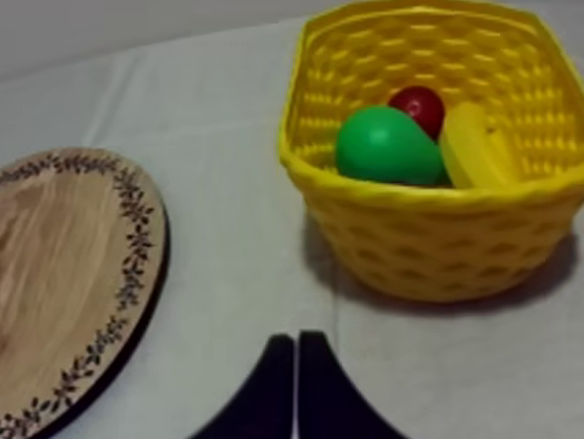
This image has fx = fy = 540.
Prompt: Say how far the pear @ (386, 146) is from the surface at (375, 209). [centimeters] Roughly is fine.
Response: 10

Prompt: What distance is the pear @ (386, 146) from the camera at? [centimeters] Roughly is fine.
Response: 33

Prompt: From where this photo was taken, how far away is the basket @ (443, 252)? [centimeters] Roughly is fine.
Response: 26

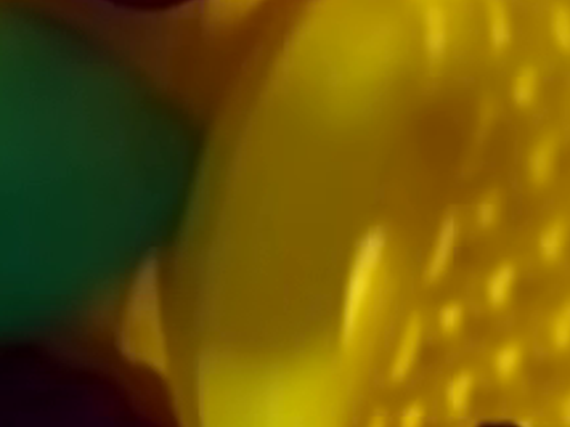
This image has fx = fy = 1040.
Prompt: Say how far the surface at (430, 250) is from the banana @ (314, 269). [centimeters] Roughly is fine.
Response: 4

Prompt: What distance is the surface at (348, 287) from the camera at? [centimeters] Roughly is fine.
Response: 22

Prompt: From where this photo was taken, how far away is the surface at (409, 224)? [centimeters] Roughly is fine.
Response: 24

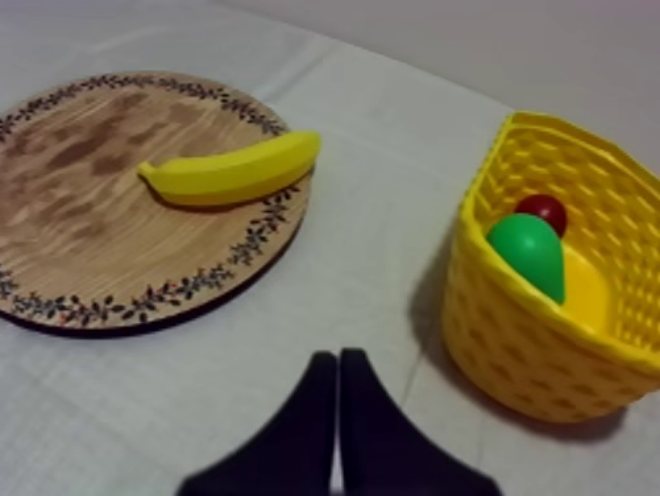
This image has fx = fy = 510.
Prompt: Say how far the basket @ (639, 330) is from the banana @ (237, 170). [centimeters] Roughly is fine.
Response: 31

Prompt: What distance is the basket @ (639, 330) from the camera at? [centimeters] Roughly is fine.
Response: 32

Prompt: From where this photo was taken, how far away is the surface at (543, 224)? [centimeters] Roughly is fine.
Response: 34

